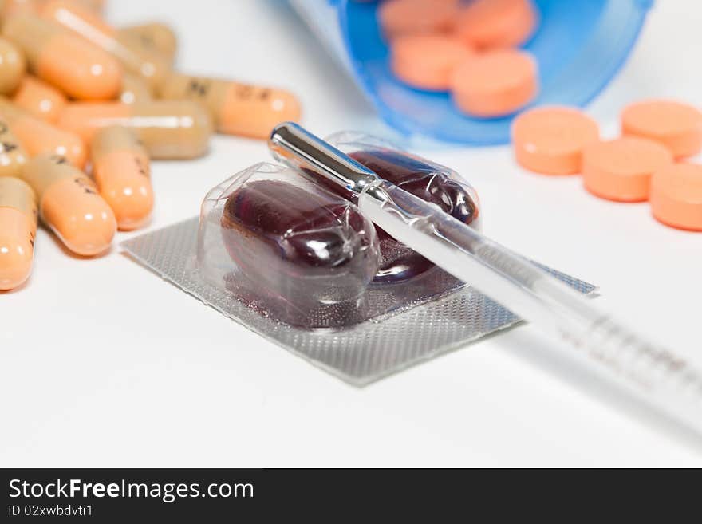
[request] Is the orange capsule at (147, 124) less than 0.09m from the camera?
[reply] No
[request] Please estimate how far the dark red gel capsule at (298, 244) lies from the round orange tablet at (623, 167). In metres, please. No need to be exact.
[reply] About 0.05m
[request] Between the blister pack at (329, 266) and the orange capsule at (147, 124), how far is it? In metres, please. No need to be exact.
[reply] About 0.05m
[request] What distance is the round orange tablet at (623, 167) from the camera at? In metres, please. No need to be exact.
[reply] About 0.19m
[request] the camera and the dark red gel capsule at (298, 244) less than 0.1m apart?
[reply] No
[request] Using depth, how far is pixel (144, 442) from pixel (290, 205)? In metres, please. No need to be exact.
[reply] About 0.03m
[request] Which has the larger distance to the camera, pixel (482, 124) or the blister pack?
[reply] Pixel (482, 124)
